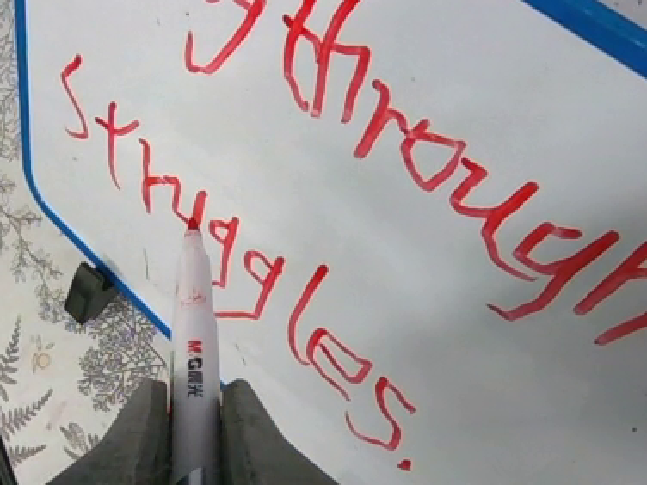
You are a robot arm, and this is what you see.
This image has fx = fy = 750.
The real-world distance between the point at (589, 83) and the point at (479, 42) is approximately 1 inch.
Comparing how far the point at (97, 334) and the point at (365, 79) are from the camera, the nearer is the point at (365, 79).
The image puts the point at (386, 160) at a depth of 8 inches.
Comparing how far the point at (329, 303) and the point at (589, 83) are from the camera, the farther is the point at (329, 303).
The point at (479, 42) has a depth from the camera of 7 inches.
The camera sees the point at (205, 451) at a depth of 5 inches.
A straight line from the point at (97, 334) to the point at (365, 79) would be 9 inches long.
